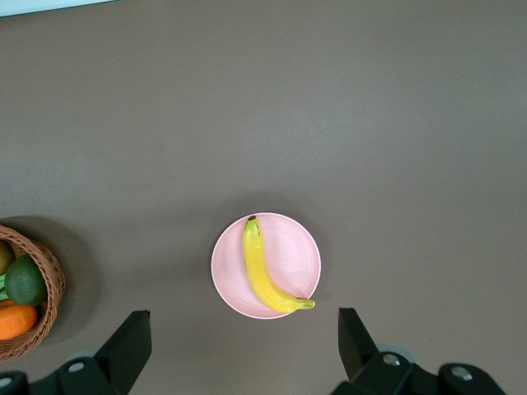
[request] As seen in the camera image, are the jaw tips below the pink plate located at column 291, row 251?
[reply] yep
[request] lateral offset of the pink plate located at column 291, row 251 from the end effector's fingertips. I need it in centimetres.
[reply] 6.3 centimetres to the right
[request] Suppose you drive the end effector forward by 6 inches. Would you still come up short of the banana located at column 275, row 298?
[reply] yep
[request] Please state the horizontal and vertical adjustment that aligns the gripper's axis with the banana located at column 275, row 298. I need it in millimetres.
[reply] 32 millimetres to the right, 161 millimetres down
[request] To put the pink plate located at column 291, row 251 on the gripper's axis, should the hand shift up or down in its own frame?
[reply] down
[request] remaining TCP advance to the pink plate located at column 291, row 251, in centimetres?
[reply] roughly 41.4 centimetres
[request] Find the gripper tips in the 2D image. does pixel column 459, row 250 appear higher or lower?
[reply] higher
